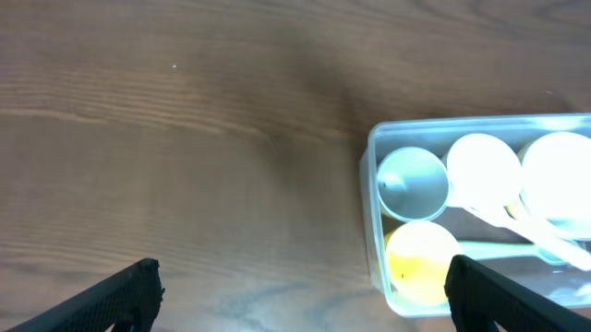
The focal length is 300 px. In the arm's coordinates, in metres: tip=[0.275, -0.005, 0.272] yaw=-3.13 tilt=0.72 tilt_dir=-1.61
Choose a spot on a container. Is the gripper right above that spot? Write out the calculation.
Container: at (560, 282)
Spot straight below the gripper: (286, 254)
Offset right in the picture ~ 0.343 m
Offset up in the picture ~ -0.030 m
Picture right, in the arm's axes = (cos(yaw), sin(yaw)) = (cos(-3.13), sin(-3.13)) = (-1.000, -0.012)
Picture up, in the arm's axes = (-sin(yaw), cos(yaw)) = (0.012, -1.000)
Move = offset right * picture right + offset up * picture up = 0.343 * (-1.000, -0.012) + (-0.030) * (0.012, -1.000) = (-0.343, 0.026) m
Target = tip + move = (0.275, -0.005) + (-0.343, 0.026) = (-0.068, 0.021) m
Distance to move = sqrt((-0.343)**2 + 0.026**2) = 0.344 m
Lined up (within 0.02 m)? 0.344 >= 0.02, so no
